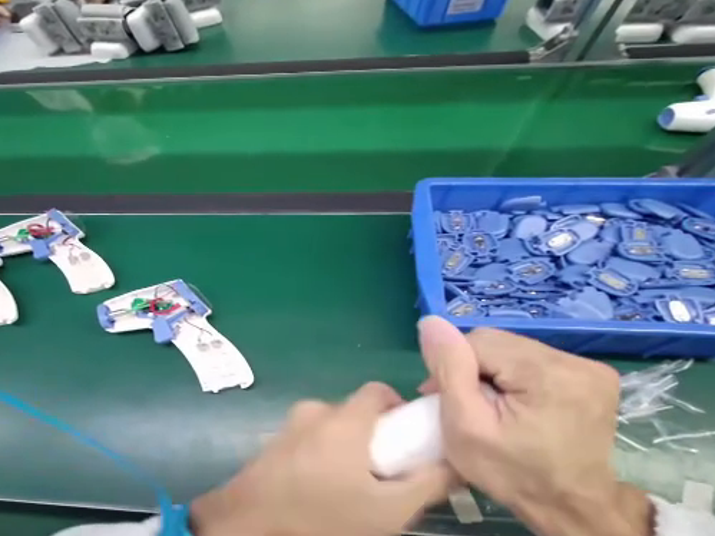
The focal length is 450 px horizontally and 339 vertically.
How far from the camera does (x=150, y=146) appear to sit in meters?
1.152

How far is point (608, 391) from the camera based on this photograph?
0.211 metres

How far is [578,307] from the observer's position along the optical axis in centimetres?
36.1

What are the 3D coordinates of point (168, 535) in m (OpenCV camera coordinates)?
(-0.080, 0.155, 0.168)

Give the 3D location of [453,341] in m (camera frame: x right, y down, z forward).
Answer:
(0.042, 0.046, 0.222)

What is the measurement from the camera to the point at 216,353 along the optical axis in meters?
0.335

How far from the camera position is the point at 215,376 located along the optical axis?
32.2 cm

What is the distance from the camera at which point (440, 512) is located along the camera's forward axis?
0.292 metres

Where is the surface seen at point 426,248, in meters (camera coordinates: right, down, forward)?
(0.047, -0.018, 0.362)

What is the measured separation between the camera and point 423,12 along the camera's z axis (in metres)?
0.746

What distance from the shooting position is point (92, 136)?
3.585 ft

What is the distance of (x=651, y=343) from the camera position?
0.376m
